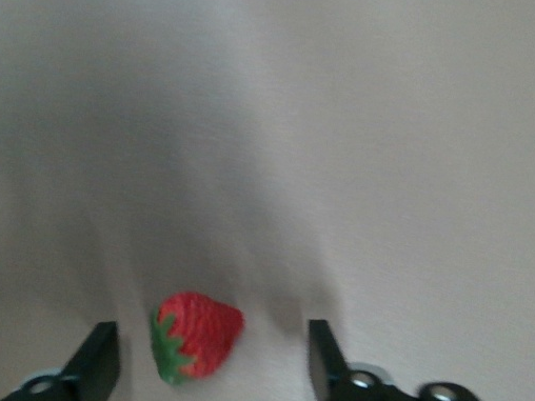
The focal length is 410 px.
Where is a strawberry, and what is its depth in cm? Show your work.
Position in the image: (197, 327)
Edges: (152, 345), (243, 320)
Span in the image = sqrt((243 - 152)^2 + (345 - 320)^2) = 94 px
True span ≈ 3.8 cm
Depth = focal length * true span / span in the image = 410 * 3.8 / 94 = 16.6 cm
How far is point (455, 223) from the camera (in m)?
0.177
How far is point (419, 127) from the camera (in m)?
0.183
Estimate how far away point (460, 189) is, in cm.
18.0
